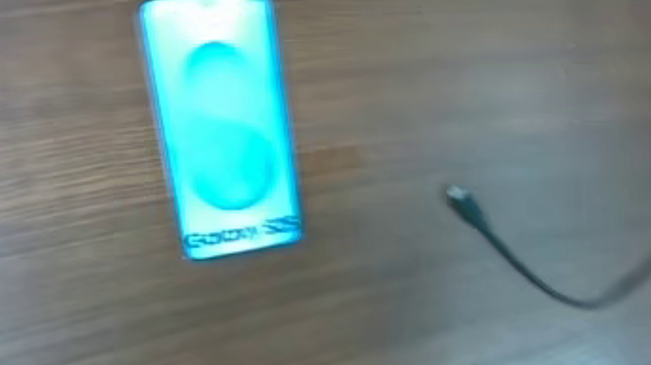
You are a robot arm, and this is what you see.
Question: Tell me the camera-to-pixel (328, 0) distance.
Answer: 15.0 in

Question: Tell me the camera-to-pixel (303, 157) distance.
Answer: 14.9 in

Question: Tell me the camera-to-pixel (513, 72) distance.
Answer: 16.9 in

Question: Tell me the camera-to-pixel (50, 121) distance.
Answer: 13.1 in

